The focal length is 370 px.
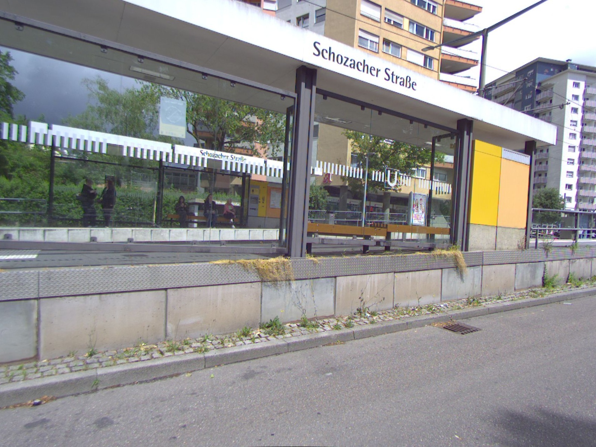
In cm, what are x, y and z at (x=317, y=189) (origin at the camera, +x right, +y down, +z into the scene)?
(161, -268, 2963)

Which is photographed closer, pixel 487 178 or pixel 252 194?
pixel 487 178

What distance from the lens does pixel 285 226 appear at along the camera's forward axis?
5.07 metres

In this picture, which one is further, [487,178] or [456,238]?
[487,178]

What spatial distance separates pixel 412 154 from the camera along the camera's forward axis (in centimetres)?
2986

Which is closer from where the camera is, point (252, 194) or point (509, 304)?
point (509, 304)

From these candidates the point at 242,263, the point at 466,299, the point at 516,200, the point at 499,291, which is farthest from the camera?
the point at 516,200

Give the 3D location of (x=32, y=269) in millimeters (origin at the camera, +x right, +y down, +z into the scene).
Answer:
(-2549, 420, 3494)

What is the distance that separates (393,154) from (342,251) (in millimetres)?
27402

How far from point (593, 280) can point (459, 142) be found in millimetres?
5547

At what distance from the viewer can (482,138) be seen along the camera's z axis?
853 centimetres

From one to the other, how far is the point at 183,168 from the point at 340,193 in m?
29.0

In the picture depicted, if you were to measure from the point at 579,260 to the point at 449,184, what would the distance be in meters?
5.08

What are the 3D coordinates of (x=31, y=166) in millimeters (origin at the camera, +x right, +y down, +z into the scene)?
(-21122, -4327, 28876)

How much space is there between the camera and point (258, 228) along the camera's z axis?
567 inches

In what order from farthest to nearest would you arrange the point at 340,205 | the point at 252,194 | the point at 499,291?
the point at 340,205, the point at 252,194, the point at 499,291

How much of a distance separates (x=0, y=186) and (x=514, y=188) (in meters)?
23.4

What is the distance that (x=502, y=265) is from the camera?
769 centimetres

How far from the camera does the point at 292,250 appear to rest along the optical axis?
5.08 metres

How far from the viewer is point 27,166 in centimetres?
2858

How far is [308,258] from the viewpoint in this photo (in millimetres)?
5152

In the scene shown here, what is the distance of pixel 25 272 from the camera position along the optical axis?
3454 millimetres

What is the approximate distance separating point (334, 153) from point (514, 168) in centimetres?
2702
